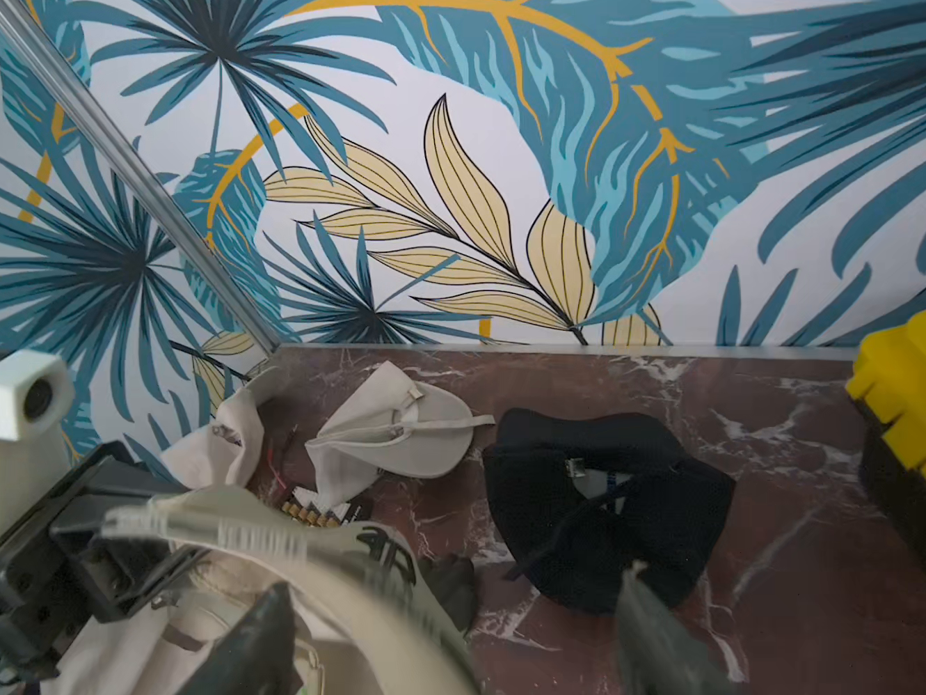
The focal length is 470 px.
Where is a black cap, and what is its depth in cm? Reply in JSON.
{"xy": [576, 539], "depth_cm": 43.9}
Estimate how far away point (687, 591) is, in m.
0.36
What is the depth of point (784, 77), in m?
0.40
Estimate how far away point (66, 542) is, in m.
0.23
